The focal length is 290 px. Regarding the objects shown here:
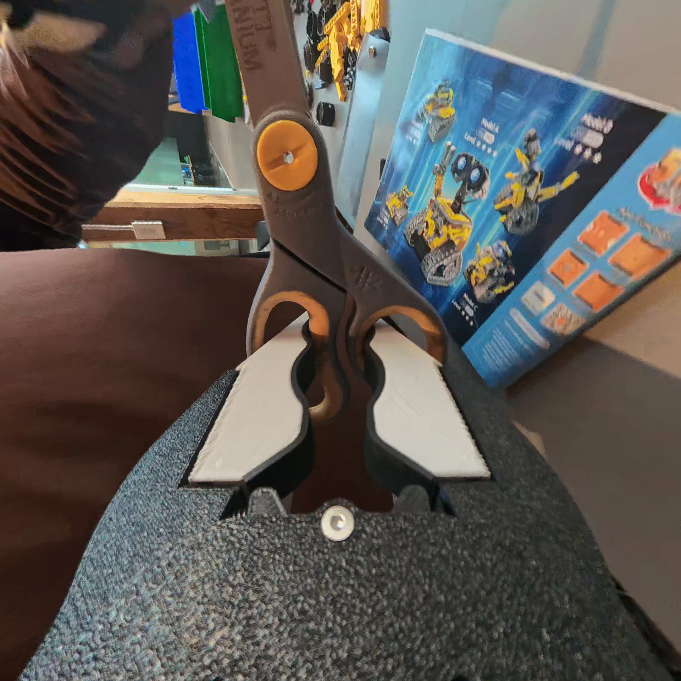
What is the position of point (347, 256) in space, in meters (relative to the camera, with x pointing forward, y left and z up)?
(0.098, -0.002, 0.029)

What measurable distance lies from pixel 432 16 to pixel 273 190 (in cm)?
19.1

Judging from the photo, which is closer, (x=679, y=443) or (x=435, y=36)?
(x=679, y=443)

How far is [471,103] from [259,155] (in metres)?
0.144

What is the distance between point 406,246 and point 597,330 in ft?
0.439

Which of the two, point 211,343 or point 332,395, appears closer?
point 332,395

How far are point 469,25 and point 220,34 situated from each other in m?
1.114

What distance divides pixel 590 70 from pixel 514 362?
125 millimetres

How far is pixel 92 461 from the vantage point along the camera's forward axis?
164 millimetres

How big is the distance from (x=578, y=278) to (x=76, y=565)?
0.910 ft

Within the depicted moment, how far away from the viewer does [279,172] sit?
8.2cm

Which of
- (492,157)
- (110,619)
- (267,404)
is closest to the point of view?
(110,619)

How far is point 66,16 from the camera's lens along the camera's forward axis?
0.116 meters

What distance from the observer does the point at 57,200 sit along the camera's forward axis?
283mm

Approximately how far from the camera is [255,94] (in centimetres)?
7.7

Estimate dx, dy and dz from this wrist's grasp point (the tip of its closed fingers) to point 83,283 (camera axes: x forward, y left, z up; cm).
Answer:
(7.4, 20.4, 3.1)

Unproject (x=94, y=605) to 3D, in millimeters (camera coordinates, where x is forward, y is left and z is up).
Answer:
(45, 39, -42)

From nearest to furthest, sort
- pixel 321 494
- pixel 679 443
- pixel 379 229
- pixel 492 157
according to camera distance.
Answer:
pixel 679 443 < pixel 492 157 < pixel 321 494 < pixel 379 229

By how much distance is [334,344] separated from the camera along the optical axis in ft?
0.374

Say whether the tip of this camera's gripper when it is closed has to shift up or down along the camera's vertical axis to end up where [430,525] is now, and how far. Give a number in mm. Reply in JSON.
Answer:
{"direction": "down", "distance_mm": 47}

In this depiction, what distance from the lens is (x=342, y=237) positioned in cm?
9.5

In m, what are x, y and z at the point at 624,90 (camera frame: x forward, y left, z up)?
(0.105, -0.104, 0.091)

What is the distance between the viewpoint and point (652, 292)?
4.28 inches

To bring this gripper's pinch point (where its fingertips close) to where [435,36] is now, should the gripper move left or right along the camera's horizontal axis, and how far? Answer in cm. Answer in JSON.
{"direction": "right", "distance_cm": 5.6}

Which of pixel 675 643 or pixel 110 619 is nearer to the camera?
pixel 110 619

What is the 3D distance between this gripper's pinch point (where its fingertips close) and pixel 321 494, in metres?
0.152

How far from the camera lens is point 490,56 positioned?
14.3 centimetres
